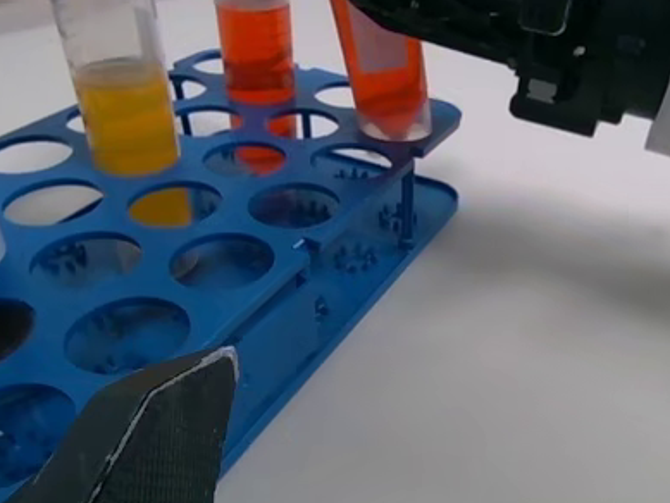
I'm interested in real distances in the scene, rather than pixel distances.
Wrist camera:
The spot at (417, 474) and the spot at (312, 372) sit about 49 millimetres from each other.
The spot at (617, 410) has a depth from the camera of 193 millimetres.
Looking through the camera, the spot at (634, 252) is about 263 millimetres away.
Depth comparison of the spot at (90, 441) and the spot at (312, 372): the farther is the spot at (312, 372).
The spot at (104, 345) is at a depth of 178 millimetres.
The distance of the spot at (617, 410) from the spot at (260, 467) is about 105 millimetres.
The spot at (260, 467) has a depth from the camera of 184 millimetres.
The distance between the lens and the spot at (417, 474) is 178 millimetres.
